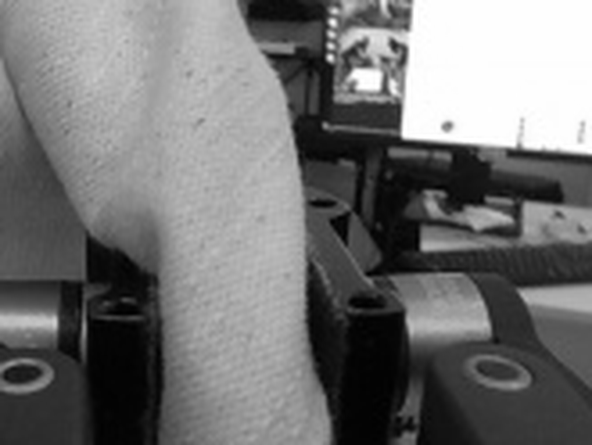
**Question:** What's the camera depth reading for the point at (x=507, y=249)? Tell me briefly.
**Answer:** Estimated at 5 feet.

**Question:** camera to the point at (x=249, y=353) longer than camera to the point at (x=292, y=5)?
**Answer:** no

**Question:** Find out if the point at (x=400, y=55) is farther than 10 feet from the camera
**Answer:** no

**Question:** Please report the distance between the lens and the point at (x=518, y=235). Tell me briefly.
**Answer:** Maybe 5 feet.

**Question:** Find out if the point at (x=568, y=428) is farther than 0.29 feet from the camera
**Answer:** no

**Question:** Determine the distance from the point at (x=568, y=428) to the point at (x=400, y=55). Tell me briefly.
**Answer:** 5 feet

